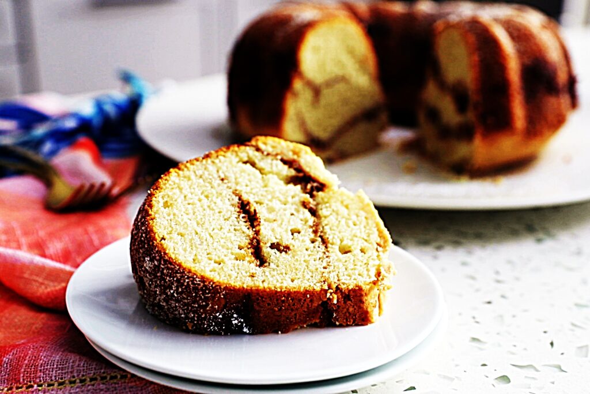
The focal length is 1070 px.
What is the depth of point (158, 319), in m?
0.453
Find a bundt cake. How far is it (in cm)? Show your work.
Position in the image: (258, 244)
Edges: (132, 236), (387, 253)
Size in the image = √((387 − 132)² + (253 − 236)²) = 256 px
Real size ≈ 11.1 cm
Depth = focal length × real size ÷ size in the image = 1070 × 11.1 ÷ 256 = 46.4 cm
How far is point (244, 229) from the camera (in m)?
0.469
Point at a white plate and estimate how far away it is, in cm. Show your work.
Position in the image: (246, 353)
Edges: (72, 318), (426, 336)
Size in the image = √((426 − 72)² + (336 − 318)²) = 354 px
Real size ≈ 14.5 cm
Depth = focal length × real size ÷ size in the image = 1070 × 14.5 ÷ 354 = 43.8 cm
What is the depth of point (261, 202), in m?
0.484
